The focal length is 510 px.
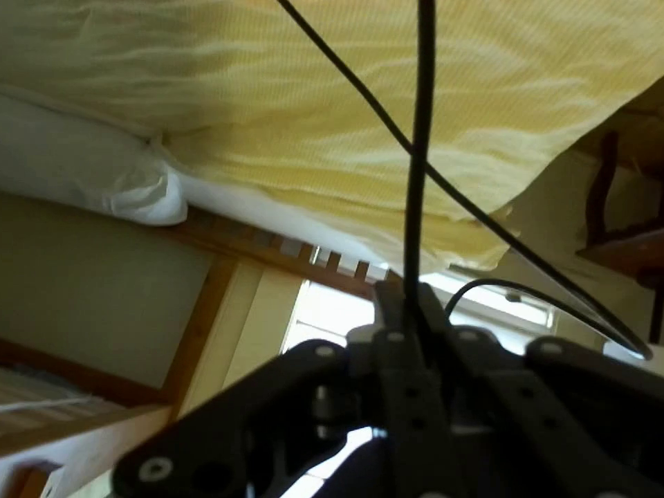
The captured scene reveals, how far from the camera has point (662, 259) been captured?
5.139ft

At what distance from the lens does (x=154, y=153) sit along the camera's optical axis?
1142 mm

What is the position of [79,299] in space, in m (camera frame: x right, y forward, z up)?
(-0.703, 1.391, -0.142)

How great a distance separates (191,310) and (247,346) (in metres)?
0.195

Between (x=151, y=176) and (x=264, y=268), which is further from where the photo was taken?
(x=264, y=268)

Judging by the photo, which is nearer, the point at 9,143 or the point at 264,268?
the point at 9,143

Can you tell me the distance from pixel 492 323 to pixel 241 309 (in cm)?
83.4

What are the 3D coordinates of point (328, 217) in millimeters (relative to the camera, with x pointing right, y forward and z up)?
(-9, 1095, 68)

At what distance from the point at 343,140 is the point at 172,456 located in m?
0.800

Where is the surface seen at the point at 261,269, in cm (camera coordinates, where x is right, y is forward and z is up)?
(-21.5, 153.9, -6.2)

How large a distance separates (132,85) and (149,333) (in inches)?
28.67

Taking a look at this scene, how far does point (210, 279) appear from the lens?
148.0cm

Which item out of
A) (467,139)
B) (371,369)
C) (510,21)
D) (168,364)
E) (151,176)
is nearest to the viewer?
(371,369)

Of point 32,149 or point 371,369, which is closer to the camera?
point 371,369

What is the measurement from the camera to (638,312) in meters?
1.778

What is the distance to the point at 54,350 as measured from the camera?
1348mm

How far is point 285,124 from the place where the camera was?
2.997 ft

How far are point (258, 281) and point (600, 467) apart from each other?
1.483 meters

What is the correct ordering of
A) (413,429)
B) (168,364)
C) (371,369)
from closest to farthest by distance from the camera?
(413,429) < (371,369) < (168,364)

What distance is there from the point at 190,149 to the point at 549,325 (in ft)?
4.364

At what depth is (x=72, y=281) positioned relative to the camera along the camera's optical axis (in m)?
1.398

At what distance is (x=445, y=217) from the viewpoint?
1.068m

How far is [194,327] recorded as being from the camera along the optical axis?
143.8cm
